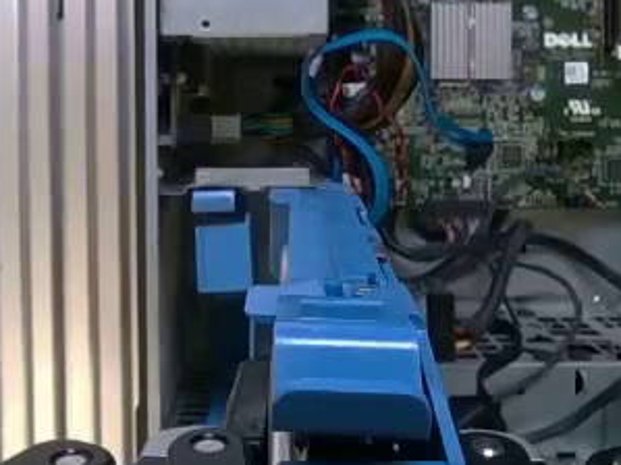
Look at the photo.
<question>From this vantage point, how far off is the blue carrier located at 354,358, in inches? Roughly is fine. Format: JSON</question>
<answer>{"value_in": 4}</answer>
<question>Quick one: depth of pixel 509,5, in inches? Roughly is fine. Format: JSON</question>
<answer>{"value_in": 17}</answer>
<question>depth of pixel 140,21
Report lengths in inches. Roughly is fine. Format: JSON</question>
<answer>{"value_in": 12}</answer>
<question>What's the as-the-crow-flies distance from the blue carrier located at 354,358 to pixel 511,463, in inches? Roughly is fine. Format: JSON</question>
<answer>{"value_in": 1}</answer>
<question>I want to know how far pixel 509,5 is from pixel 55,430. Report lengths in inches. Roughly is fine. Format: JSON</question>
<answer>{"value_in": 14}</answer>
<question>what is distance between pixel 200,252 and pixel 140,21
Report lengths in inches. Roughly is fine. Format: JSON</question>
<answer>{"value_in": 4}</answer>
<question>Camera-to-pixel 435,223 range, in inches? Roughly is fine. Format: JSON</question>
<answer>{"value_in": 18}</answer>
<question>Let me know the depth of pixel 55,430. Report lengths in inches. Roughly is fine. Format: JSON</question>
<answer>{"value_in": 19}</answer>
